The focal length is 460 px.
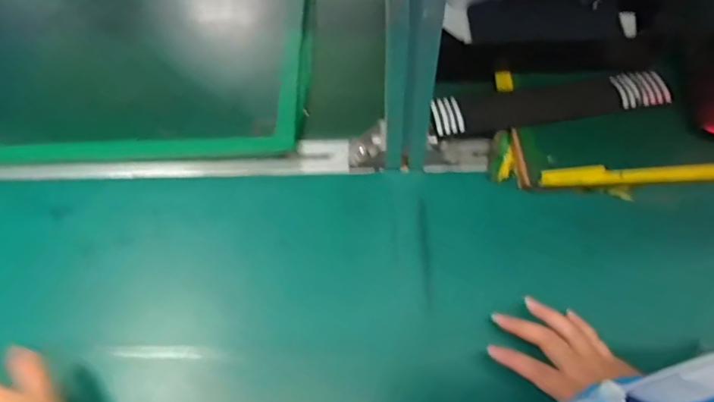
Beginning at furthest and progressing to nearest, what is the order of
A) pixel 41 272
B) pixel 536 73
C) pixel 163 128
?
pixel 163 128 > pixel 536 73 > pixel 41 272

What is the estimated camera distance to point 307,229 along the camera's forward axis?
0.485 meters

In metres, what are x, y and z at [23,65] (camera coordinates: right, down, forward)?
(-0.515, -0.209, 0.711)

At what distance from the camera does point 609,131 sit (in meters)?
0.479

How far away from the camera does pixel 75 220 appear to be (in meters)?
0.472

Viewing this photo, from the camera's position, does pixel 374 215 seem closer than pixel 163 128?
Yes

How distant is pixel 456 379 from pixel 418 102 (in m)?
0.247

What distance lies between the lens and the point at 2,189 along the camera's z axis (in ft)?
1.563

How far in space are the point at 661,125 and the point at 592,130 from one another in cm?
6.9

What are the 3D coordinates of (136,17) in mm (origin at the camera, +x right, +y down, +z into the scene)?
(-339, -283, 708)

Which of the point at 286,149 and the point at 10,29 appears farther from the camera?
the point at 10,29

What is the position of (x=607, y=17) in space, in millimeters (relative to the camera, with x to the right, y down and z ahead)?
(274, -200, 503)

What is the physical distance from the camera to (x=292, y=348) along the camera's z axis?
1.474ft

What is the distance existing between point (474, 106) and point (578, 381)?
0.307m

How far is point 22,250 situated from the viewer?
455 mm

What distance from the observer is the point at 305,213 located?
1.599ft

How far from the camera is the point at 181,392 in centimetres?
41.1

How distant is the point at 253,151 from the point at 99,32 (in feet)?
1.364

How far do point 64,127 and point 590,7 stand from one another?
0.817m

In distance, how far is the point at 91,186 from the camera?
487 millimetres

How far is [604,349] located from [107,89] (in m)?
0.799

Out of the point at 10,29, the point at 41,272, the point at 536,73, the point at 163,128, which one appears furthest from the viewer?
the point at 163,128

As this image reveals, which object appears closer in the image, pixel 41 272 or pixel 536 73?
pixel 41 272
